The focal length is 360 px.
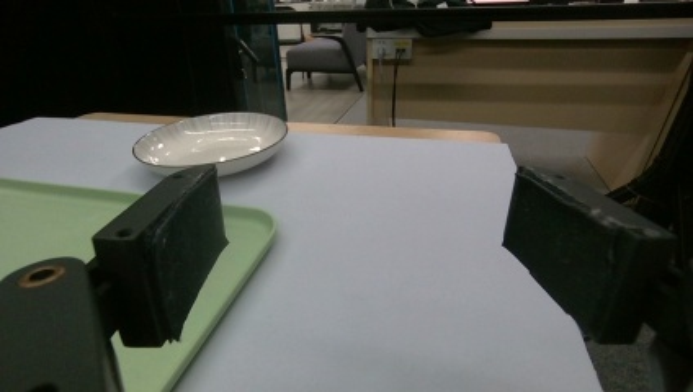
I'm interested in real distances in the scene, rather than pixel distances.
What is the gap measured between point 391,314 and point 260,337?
0.271 ft

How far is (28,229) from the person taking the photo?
323mm

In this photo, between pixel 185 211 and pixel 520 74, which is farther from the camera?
pixel 520 74

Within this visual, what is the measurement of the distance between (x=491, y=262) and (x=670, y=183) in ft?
4.430

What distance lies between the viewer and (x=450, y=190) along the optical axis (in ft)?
1.183

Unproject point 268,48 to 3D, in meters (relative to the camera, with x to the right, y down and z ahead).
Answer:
(-0.431, -0.826, 1.984)

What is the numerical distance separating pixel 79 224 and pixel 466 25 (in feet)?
4.787

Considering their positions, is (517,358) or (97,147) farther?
(97,147)

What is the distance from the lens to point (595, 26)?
1.305 meters

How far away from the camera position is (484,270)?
0.256 m

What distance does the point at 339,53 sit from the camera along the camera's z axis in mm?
3188

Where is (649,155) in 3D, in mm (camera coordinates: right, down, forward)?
(1244, -162, 1443)

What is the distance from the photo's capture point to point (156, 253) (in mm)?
69

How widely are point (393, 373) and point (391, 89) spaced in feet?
4.979

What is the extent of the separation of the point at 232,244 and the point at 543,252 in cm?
24.8

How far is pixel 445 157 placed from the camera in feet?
1.412

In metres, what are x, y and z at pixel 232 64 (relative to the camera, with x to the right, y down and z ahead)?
(-0.506, -0.588, 1.587)

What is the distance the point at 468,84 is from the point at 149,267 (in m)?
1.621

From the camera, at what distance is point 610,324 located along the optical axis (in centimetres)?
7.4

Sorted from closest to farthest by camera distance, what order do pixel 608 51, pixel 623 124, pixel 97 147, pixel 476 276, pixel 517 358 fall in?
pixel 517 358 < pixel 476 276 < pixel 97 147 < pixel 608 51 < pixel 623 124

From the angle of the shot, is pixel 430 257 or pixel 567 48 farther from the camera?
pixel 567 48

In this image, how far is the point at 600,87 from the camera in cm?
141.5

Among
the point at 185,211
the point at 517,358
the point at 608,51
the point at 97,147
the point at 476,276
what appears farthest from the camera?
the point at 608,51
